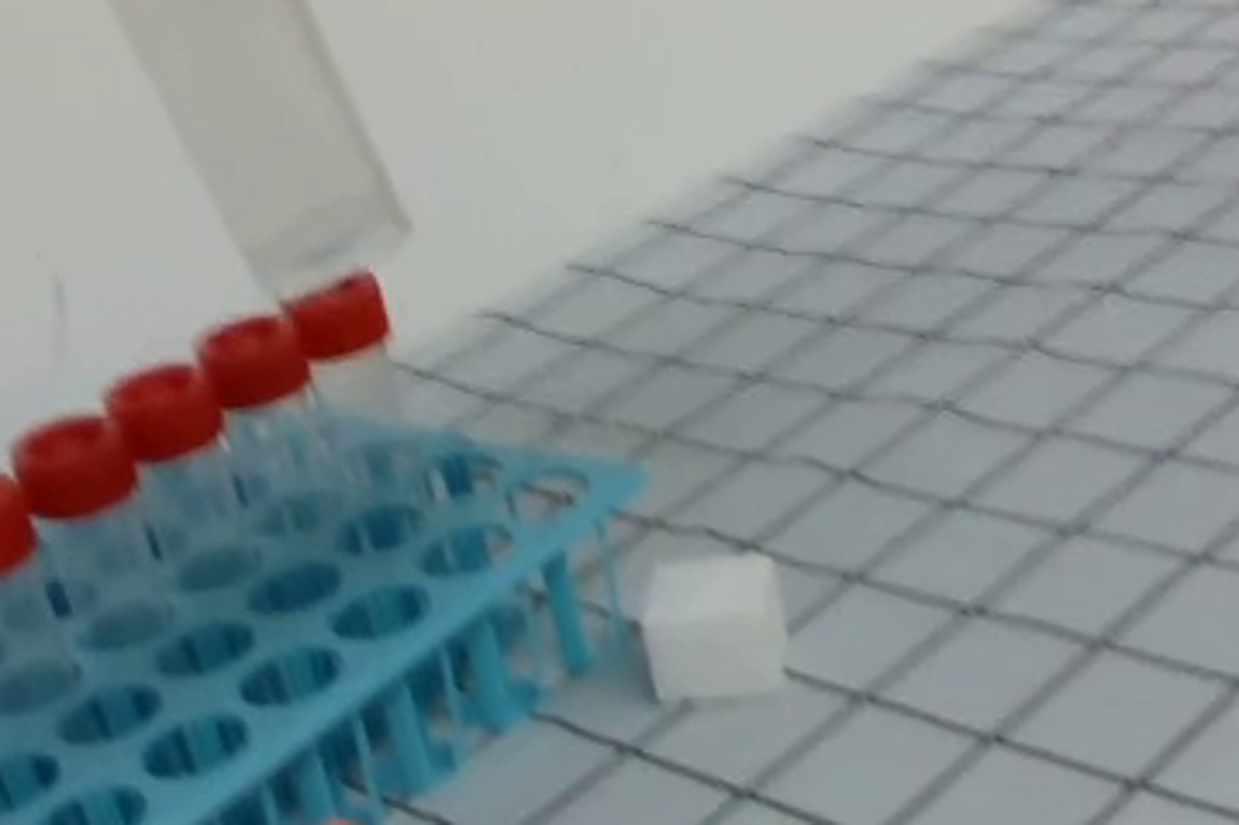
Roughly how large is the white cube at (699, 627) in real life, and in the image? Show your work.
Physical span ≈ 3.7 cm
Endpoints: (644, 632), (785, 621)
Apparent span = √((785 - 644)² + (632 - 621)²) = 141 px
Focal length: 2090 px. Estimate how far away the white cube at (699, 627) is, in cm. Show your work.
Distance = focal length × physical span / apparent span = 2090 × 3.7 / 141 = 54.8 cm
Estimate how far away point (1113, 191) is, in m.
0.85
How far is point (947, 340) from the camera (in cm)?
75.0
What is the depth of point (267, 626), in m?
0.55
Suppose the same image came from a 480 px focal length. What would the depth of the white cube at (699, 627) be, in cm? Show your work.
Distance = focal length × physical span / apparent span = 480 × 3.7 / 141 = 12.6 cm
